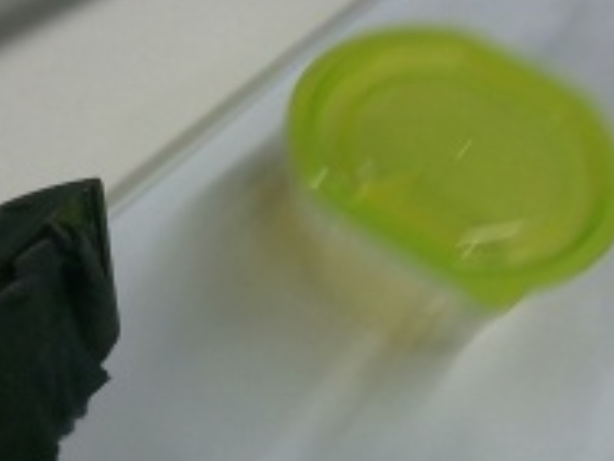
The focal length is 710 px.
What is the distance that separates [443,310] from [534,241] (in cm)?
6.0

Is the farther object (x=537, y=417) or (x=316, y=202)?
(x=537, y=417)

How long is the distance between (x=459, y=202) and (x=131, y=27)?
16.5 cm

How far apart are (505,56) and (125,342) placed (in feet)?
0.50

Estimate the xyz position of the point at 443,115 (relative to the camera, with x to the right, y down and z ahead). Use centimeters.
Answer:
(4.3, -3.6, 21.8)

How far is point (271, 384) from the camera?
21.8cm

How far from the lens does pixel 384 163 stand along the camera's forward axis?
7.97 inches

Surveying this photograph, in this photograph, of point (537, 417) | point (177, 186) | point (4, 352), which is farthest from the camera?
point (177, 186)

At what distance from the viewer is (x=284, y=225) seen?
10.09 inches

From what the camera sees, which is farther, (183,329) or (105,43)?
(105,43)

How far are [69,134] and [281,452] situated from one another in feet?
0.42

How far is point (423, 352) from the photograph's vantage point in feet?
0.76

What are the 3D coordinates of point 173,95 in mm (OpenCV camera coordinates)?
(-49, -51, 270)

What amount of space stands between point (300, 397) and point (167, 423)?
0.04 meters

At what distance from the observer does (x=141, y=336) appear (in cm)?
22.3

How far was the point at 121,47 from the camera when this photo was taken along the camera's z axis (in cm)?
28.2

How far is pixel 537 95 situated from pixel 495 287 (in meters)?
0.08

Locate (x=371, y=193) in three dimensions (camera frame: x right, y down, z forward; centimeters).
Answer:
(1.8, -1.0, 19.3)

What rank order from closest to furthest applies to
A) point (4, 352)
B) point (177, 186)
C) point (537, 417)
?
1. point (4, 352)
2. point (537, 417)
3. point (177, 186)

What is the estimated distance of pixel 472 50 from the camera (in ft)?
0.76

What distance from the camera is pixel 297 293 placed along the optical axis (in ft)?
0.79

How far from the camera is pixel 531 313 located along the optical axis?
24.7 cm
